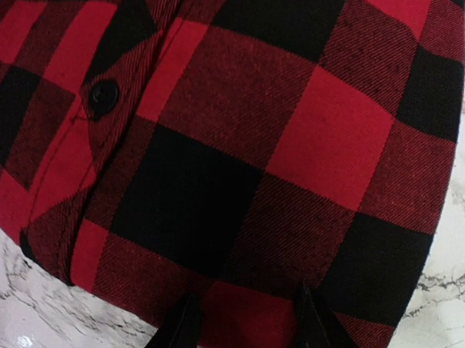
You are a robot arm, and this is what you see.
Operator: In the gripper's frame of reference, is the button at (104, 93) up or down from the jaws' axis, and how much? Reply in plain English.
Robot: I'd say 7.6 cm up.
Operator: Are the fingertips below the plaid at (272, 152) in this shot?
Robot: Yes.
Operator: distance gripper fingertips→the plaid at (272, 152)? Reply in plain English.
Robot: Close to 6.0 cm.
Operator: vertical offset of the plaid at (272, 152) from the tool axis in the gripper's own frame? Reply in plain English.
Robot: Move the gripper 5.4 cm up.
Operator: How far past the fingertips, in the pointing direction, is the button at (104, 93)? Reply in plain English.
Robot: Still 3.2 cm.
